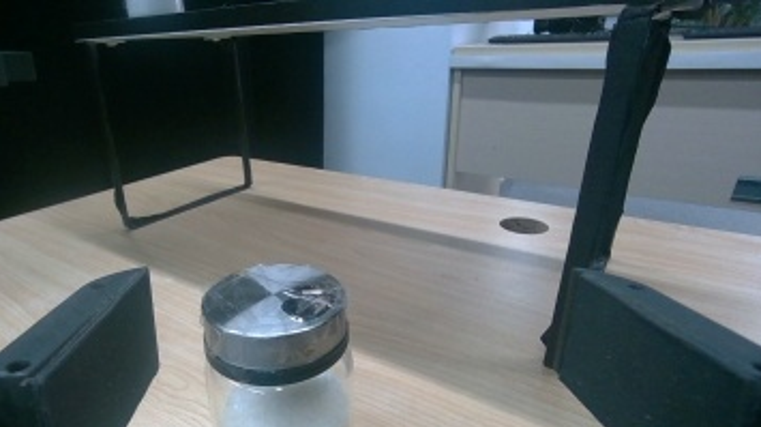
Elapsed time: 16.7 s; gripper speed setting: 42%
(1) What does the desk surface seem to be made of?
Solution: Wood or wood-look laminate
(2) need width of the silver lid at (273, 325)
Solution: about 6.0 centimetres
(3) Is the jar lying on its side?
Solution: No, it's upright
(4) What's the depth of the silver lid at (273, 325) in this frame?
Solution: about 19.1 centimetres
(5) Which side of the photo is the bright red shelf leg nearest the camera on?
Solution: Right side, but it's black, not red
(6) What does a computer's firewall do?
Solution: It monitors network traffic and blocks connections that aren't allowed.
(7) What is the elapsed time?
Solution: 16.7 s
